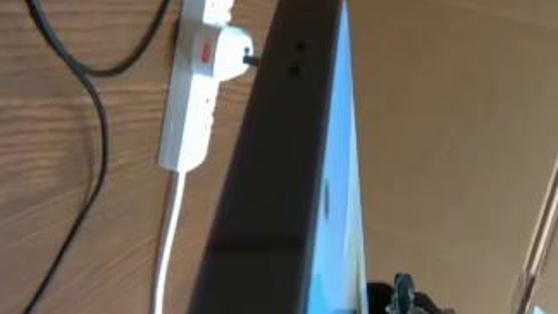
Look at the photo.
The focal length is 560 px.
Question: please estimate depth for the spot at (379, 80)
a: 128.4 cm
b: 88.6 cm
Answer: b

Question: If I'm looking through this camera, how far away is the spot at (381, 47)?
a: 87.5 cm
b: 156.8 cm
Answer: a

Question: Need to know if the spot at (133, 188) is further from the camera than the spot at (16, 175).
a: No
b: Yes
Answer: b

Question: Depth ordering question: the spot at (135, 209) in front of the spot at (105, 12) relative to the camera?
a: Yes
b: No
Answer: b

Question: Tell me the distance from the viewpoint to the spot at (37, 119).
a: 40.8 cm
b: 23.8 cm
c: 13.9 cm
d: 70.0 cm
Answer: a

